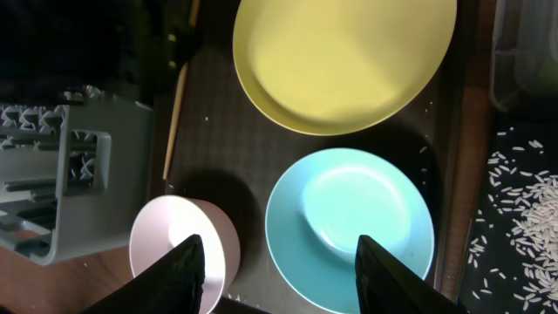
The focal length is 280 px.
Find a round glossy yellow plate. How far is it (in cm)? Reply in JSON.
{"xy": [337, 58], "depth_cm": 24.9}
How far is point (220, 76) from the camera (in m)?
0.301
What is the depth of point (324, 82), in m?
0.254
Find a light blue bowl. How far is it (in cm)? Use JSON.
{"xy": [345, 196], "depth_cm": 24.3}
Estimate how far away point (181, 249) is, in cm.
8.5
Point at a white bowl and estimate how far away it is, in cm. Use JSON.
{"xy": [175, 217], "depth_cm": 30.5}
